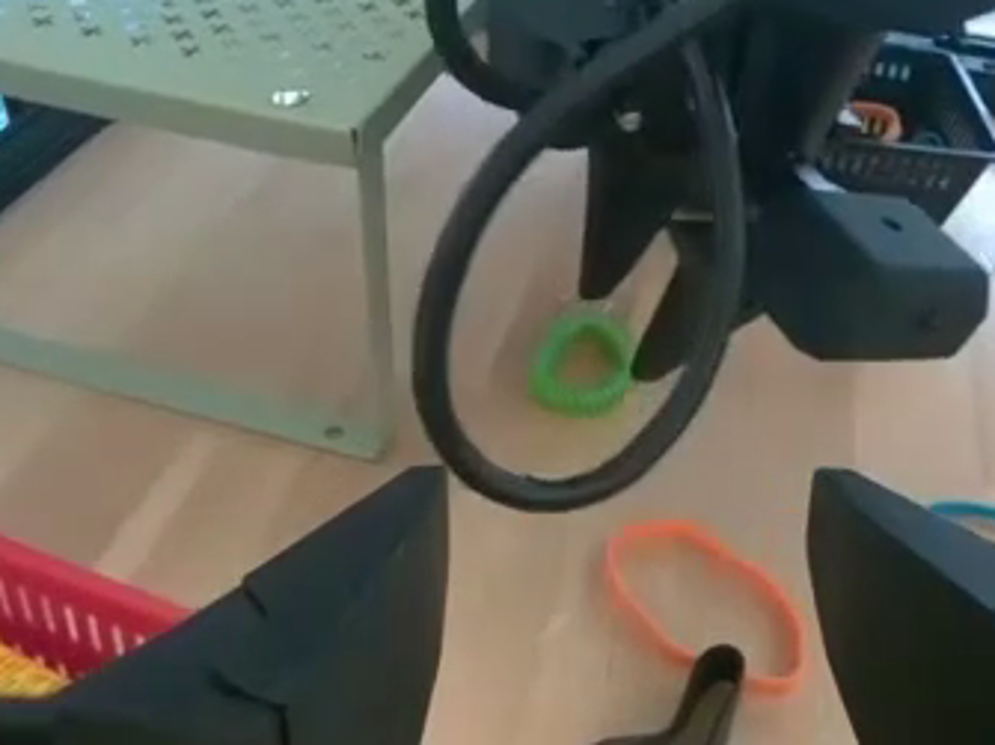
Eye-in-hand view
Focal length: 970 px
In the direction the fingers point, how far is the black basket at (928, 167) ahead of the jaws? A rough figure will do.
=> Around 13 inches forward.
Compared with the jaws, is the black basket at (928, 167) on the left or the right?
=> Going by the photo, right.
